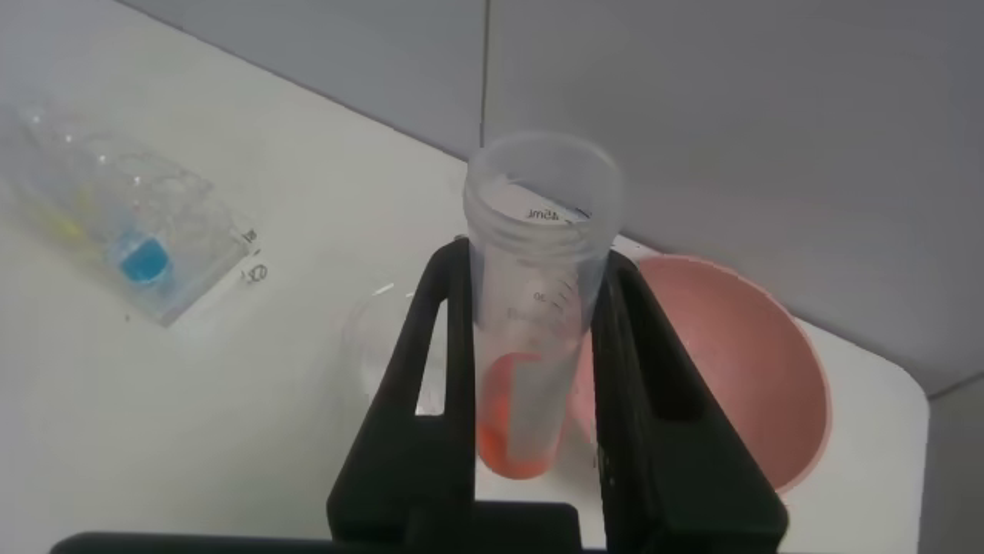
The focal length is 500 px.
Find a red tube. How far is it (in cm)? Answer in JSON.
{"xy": [529, 308], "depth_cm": 11.3}
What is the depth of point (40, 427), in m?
0.309
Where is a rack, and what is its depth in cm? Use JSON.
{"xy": [125, 216], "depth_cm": 35.3}
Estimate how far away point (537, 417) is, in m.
0.135
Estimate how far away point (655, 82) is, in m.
0.309
